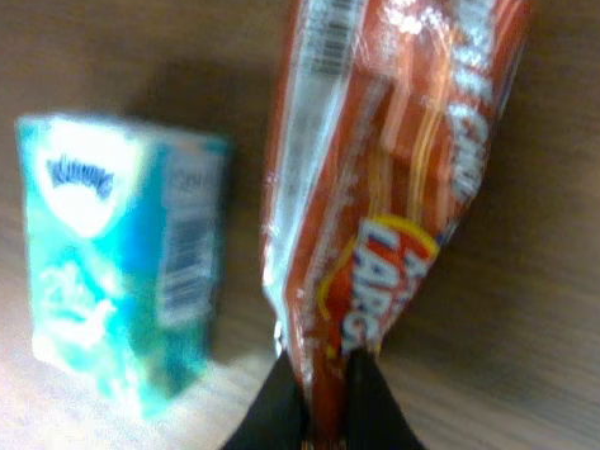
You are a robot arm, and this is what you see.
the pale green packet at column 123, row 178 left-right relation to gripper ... Left.
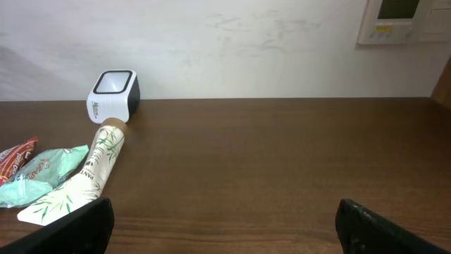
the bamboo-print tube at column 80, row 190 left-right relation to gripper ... Left.
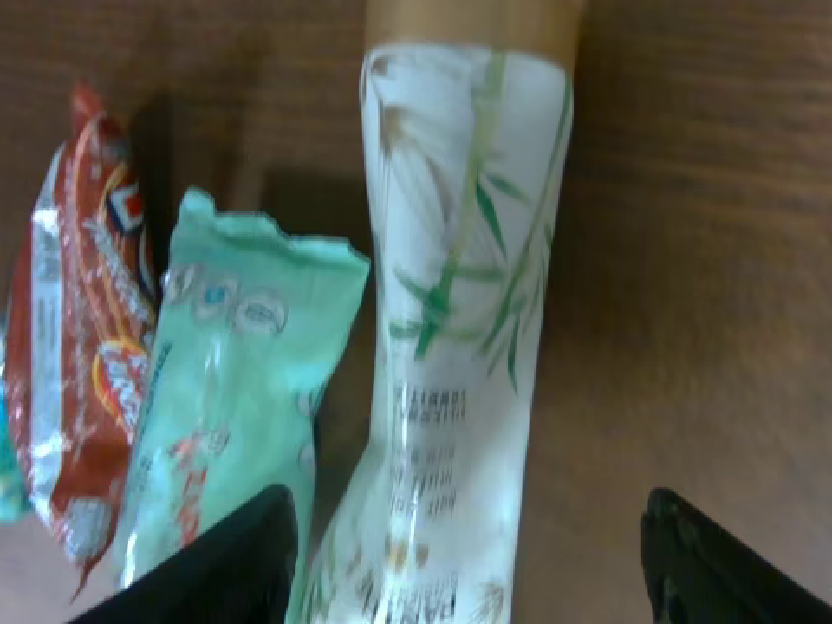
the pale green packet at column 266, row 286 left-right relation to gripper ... Left.
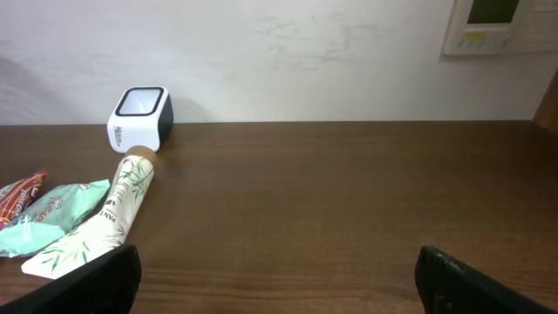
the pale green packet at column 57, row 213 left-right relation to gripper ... Left.
